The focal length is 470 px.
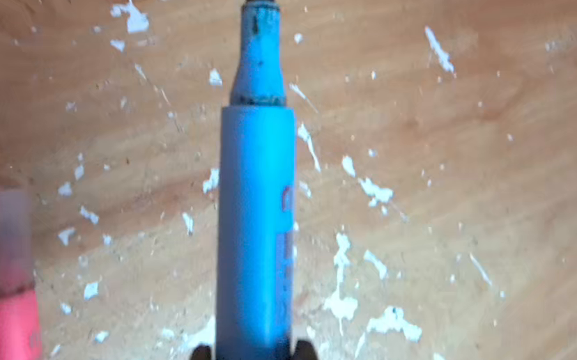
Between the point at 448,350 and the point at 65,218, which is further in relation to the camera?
the point at 448,350

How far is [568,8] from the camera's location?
1.076 ft

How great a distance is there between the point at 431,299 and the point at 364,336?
4.3cm

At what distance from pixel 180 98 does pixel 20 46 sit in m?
0.070

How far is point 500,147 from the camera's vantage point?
291 millimetres

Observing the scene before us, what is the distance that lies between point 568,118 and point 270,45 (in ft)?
0.980

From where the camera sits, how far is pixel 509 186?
29.2 cm

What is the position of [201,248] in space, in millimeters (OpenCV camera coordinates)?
(-39, 27, 210)

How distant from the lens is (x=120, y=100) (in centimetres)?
19.7

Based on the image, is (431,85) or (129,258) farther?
(431,85)

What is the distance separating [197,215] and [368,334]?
0.101 m

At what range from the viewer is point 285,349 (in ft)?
0.286

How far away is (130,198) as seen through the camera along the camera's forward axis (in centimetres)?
19.8

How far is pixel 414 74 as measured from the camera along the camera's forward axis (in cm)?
26.7

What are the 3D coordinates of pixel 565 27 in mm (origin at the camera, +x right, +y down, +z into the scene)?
(185, -98, 324)

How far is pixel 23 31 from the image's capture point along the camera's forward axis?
0.180 m

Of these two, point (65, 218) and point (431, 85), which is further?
point (431, 85)

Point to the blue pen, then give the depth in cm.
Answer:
(256,207), 8.1 cm
